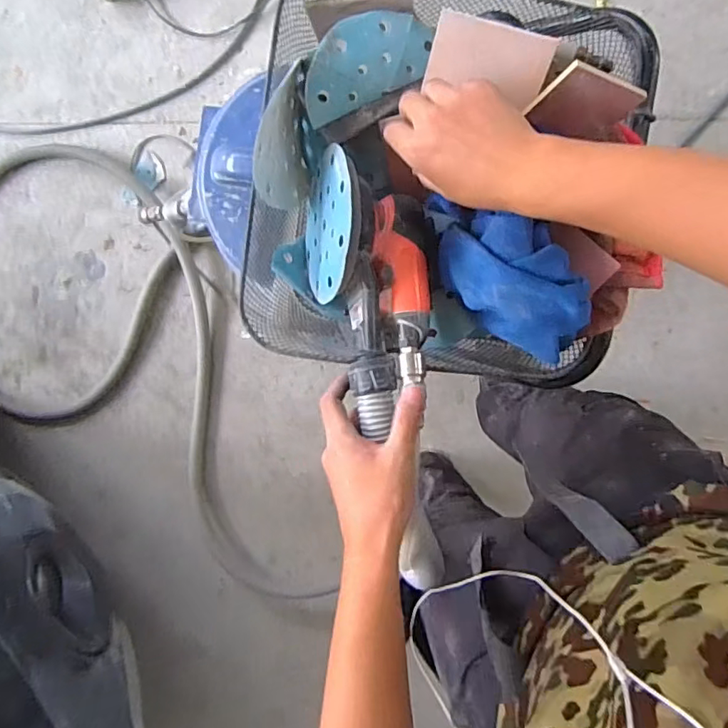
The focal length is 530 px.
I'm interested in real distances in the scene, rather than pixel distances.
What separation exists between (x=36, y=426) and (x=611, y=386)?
4.676ft

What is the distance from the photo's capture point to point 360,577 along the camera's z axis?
417 millimetres

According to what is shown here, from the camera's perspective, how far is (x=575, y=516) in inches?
20.40

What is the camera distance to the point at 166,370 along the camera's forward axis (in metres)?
1.385

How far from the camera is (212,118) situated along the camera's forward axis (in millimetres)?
620

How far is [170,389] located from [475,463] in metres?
0.789

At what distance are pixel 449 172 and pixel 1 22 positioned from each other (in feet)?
4.867

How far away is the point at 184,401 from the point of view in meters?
1.386

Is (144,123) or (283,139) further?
(144,123)

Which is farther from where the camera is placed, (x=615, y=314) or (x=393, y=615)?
(x=615, y=314)

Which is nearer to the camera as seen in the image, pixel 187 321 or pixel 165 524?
pixel 187 321

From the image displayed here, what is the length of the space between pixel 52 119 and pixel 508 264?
134.5cm

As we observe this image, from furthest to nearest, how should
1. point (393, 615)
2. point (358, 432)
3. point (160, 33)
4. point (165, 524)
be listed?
point (165, 524) > point (160, 33) > point (358, 432) > point (393, 615)

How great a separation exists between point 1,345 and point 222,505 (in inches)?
27.56

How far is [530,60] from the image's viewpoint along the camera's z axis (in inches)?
16.35

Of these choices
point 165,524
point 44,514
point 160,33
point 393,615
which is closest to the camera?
point 393,615

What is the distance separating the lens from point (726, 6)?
3.479 feet

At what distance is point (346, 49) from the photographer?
44.6 cm

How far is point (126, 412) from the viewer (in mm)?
1415

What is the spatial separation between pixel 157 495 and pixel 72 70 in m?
1.128

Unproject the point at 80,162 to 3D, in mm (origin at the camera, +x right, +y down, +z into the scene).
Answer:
(-717, -518, 1305)

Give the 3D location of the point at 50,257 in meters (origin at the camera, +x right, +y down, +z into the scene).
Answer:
(-0.800, -0.281, 1.354)

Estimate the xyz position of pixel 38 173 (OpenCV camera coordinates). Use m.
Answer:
(-0.829, -0.493, 1.319)
